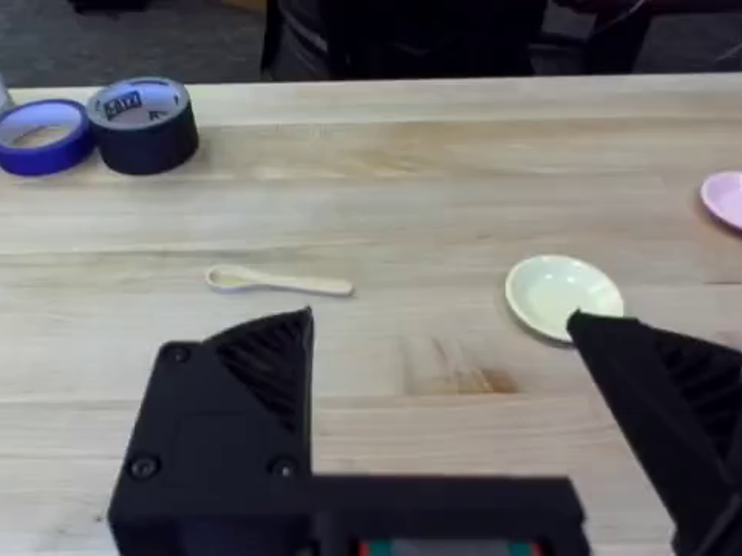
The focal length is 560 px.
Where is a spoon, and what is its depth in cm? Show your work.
Pixel: (229, 278)
Edge pixels: (206, 277), (349, 283)
Span in pixels = sqrt((349 - 206)^2 + (283 - 277)^2) = 143 px
True span ≈ 10.9 cm
Depth = focal length * true span / span in pixels = 560 * 10.9 / 143 = 42.7 cm
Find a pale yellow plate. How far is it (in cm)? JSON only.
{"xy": [555, 284], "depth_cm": 41.3}
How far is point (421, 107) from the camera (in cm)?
59.2
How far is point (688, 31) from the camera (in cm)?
243.6
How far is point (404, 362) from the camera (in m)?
0.375
